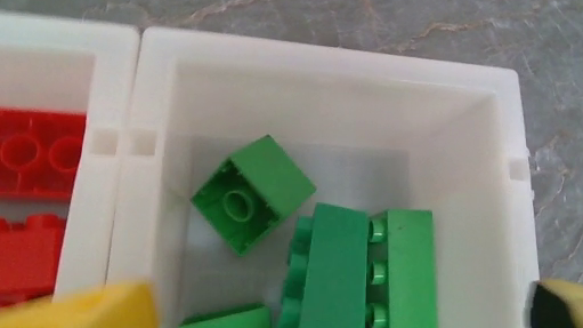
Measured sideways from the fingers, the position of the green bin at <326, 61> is 0.4 centimeters left.
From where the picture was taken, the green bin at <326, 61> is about 13.6 centimeters away.
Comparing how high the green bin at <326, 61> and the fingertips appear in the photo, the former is higher.
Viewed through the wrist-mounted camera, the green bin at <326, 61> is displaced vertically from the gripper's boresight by 3.4 centimeters up.
